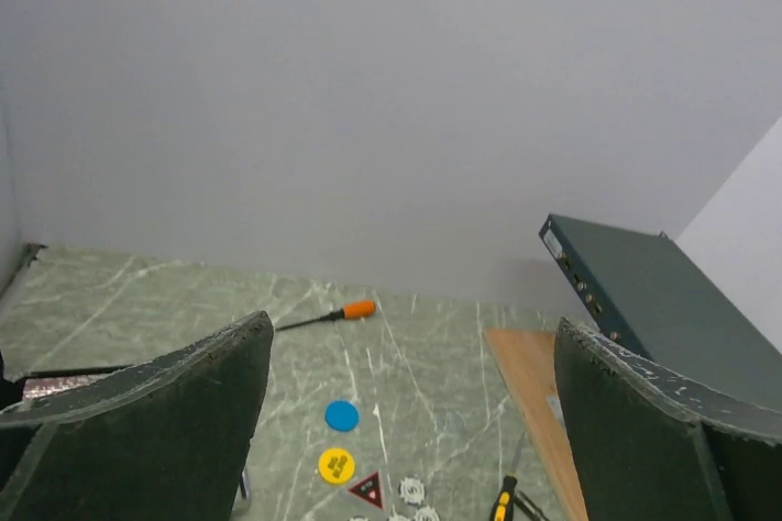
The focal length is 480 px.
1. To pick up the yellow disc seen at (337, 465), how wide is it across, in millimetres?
50 millimetres
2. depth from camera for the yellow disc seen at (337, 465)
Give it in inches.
25.2 inches
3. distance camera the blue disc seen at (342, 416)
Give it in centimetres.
70.2 centimetres
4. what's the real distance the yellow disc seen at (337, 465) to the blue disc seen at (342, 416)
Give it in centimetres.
7.8 centimetres
